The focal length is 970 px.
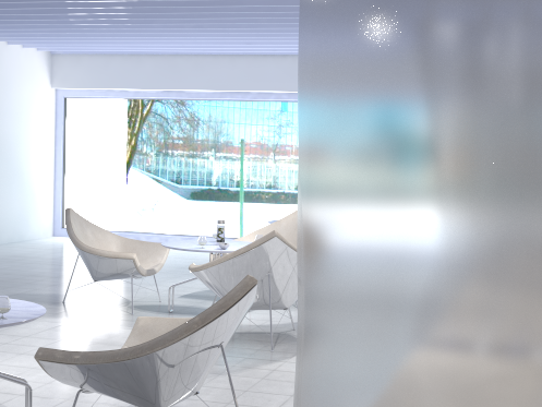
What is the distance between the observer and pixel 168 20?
9423 mm

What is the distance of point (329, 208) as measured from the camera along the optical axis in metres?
2.27

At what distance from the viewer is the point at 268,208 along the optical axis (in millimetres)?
14023

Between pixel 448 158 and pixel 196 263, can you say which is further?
pixel 196 263

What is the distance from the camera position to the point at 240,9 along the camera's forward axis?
27.8 feet

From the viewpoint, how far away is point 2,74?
1184 cm

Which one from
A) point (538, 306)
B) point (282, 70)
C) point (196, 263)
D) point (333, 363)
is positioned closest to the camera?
point (538, 306)

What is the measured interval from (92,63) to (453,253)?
36.5 feet

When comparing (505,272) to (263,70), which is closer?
(505,272)

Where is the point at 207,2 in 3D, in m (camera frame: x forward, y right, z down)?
(8.19, -0.53, -1.70)

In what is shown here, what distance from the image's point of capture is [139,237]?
1284cm

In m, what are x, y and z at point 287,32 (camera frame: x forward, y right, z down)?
(9.81, 0.17, -1.73)

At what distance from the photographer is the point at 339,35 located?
2221 mm

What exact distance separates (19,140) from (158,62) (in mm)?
2029

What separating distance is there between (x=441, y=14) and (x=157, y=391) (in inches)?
81.9

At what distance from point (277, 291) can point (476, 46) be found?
4232 mm

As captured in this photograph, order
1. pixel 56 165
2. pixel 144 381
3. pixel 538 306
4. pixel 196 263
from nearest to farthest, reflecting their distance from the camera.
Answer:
pixel 538 306, pixel 144 381, pixel 196 263, pixel 56 165

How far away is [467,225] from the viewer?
7.13ft

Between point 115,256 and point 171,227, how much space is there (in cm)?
737

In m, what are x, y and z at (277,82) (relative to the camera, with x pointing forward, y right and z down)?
(12.06, 0.08, -1.51)

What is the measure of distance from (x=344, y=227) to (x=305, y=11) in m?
0.51

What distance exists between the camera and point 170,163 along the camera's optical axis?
1443cm

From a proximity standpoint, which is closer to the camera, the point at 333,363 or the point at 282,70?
the point at 333,363
